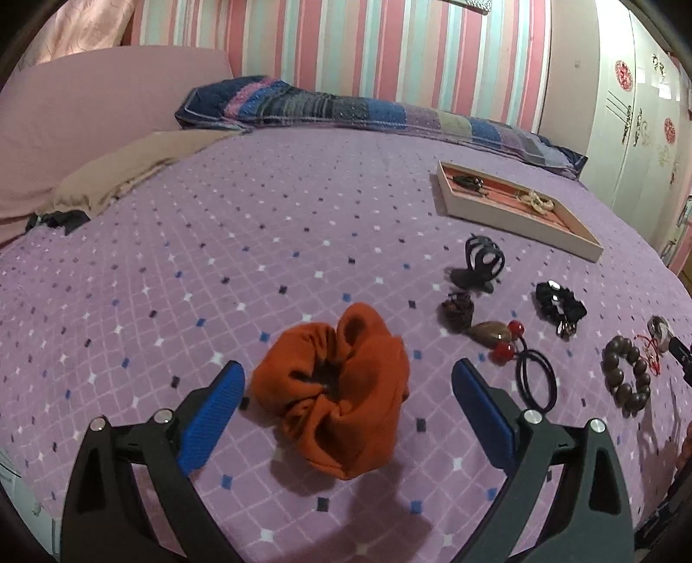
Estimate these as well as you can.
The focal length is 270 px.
Distance of pixel (329,90) from the lens?
142.5cm
Distance of pixel (362,399) from the lens?
9.7cm
Distance of pixel (248,166) from the lens?
51.1cm
Distance of pixel (172,385) from the lens?
14.1cm
Distance of pixel (469,109) from the lens?
140.6cm
